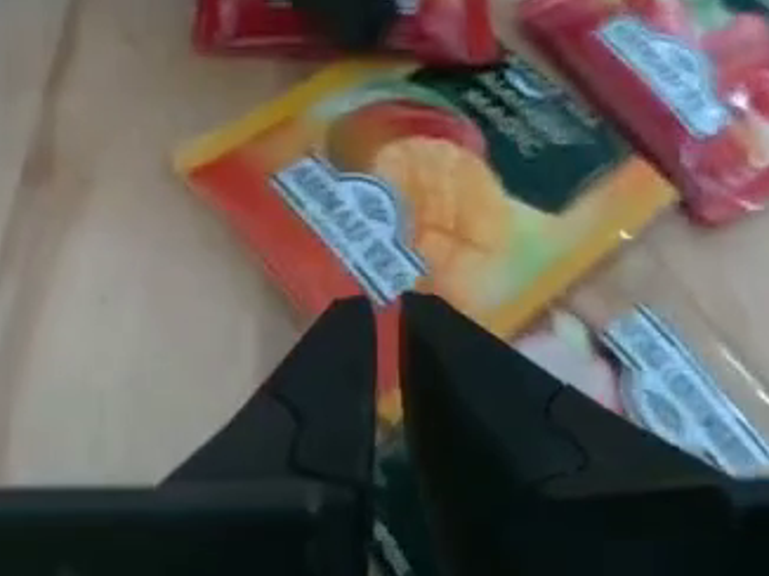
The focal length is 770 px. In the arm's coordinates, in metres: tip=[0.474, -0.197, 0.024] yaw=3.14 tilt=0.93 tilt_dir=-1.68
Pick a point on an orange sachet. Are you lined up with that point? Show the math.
Orange sachet: pixel (432, 208)
Going straight down, the gripper lands at: (350, 366)
Offset right in the picture: about 0.015 m
Offset up in the picture: about 0.028 m
Picture right, in the arm's axes = (cos(yaw), sin(yaw)) = (cos(3.14), sin(3.14)) = (-1.000, 0.002)
Picture up, in the arm's axes = (-sin(yaw), cos(yaw)) = (-0.002, -1.000)
Move = offset right * picture right + offset up * picture up = 0.015 * (-1.000, 0.002) + 0.028 * (-0.002, -1.000) = (-0.015, -0.028) m
New position = tip + move = (0.474, -0.197) + (-0.015, -0.028) = (0.459, -0.225) m
Length of the move = sqrt((-0.015)^2 + (-0.028)^2) = 0.032 m
Lined up (within 0.02 m)? 0.032 >= 0.02, so no
